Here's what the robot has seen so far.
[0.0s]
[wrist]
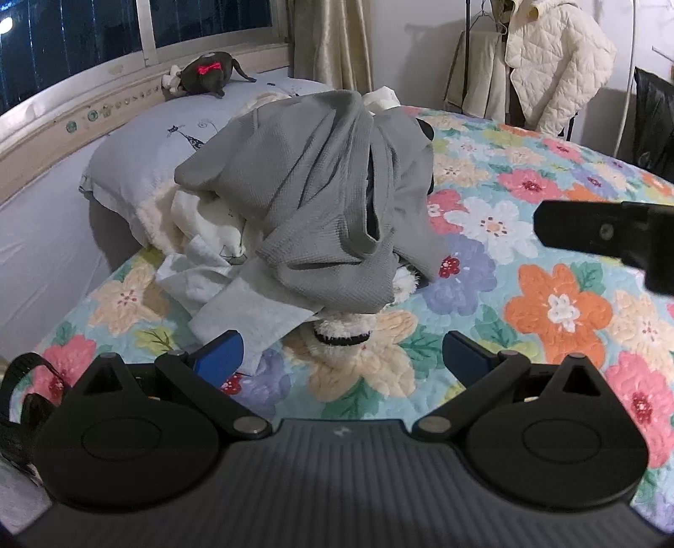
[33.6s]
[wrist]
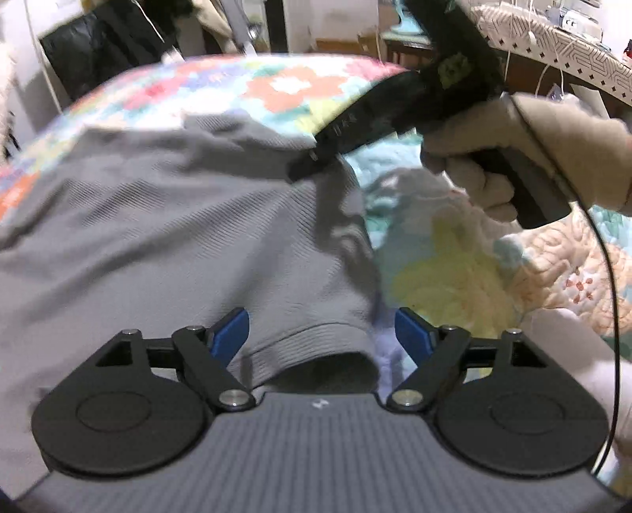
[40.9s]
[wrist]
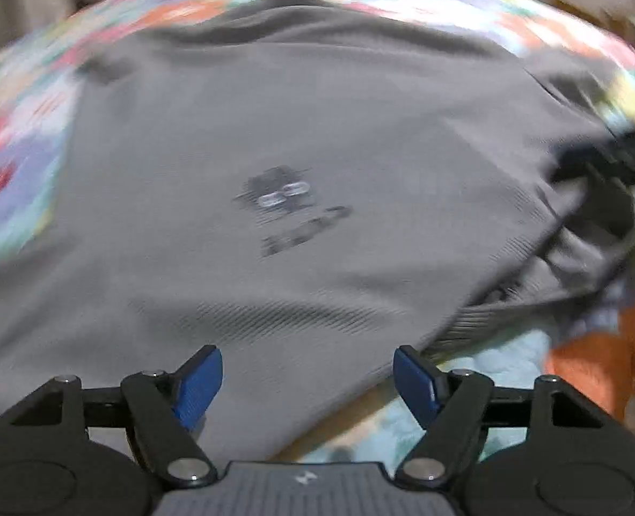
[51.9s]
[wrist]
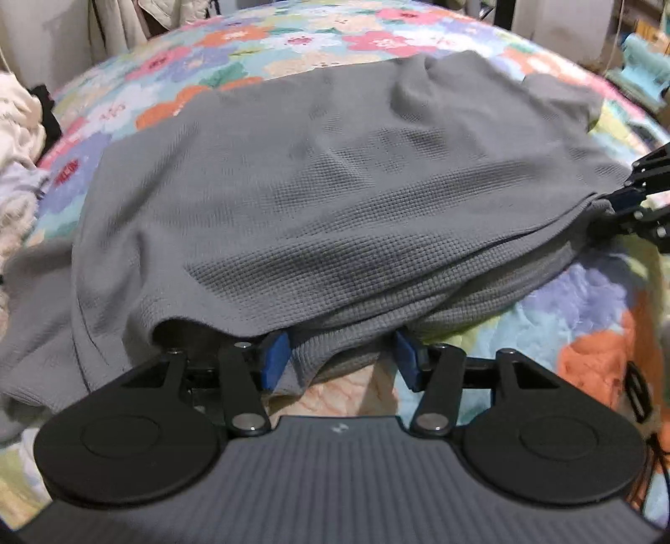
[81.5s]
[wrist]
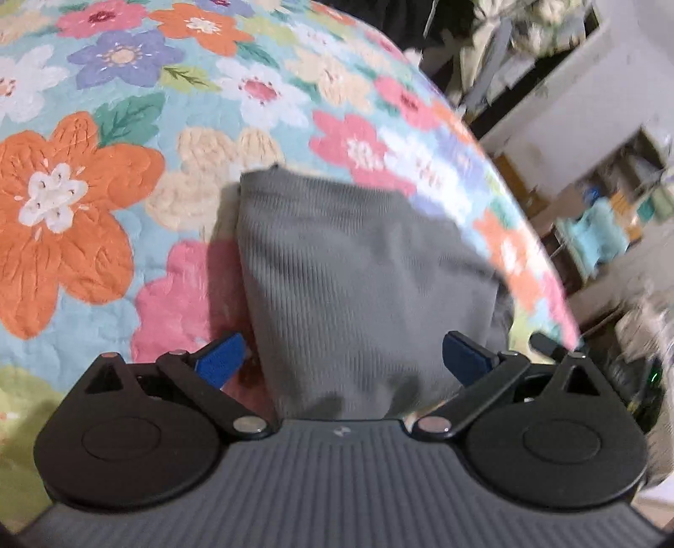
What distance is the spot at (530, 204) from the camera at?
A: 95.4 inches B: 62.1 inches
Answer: A
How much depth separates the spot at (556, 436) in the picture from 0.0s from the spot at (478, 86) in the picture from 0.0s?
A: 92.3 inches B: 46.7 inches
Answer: B
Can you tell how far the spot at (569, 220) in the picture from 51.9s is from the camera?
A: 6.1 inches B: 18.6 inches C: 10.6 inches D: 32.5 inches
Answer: A
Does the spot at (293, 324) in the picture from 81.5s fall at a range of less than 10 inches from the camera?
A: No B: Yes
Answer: B
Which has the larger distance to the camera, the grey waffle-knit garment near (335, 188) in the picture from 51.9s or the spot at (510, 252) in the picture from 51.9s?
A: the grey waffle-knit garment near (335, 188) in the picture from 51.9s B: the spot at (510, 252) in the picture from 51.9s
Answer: A
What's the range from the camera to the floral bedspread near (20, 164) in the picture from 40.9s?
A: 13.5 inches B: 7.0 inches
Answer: A
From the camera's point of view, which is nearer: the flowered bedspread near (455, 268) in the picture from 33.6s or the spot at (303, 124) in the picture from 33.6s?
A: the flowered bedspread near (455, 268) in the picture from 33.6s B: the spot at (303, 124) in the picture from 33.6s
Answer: A
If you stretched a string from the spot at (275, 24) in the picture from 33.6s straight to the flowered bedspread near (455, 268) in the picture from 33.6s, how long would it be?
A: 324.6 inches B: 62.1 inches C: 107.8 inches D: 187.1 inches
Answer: C
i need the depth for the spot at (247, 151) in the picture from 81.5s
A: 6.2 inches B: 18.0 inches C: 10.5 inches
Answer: C
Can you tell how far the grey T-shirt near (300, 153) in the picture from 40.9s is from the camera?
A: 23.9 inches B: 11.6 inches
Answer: B
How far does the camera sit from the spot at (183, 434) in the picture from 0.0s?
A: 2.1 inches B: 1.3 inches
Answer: A
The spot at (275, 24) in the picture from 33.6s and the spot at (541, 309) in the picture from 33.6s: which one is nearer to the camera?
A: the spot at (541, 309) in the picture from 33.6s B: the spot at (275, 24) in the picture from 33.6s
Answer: A
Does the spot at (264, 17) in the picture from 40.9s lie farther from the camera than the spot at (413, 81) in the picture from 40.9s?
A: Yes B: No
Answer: A
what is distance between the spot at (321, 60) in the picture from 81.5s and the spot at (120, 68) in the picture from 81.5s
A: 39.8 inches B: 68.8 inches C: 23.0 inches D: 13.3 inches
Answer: D
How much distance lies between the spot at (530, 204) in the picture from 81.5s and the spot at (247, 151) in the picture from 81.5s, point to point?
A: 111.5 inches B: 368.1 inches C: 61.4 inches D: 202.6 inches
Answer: A
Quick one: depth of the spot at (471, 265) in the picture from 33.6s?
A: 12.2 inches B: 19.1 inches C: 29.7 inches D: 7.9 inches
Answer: D
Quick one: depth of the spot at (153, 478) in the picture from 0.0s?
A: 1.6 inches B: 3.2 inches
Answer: A
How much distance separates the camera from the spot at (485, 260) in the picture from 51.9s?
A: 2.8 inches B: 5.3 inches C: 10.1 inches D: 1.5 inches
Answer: B
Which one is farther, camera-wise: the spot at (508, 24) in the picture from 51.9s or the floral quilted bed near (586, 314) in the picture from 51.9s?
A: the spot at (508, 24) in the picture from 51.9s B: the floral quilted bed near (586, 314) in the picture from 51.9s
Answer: A
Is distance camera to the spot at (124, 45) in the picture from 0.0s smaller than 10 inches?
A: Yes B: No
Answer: B
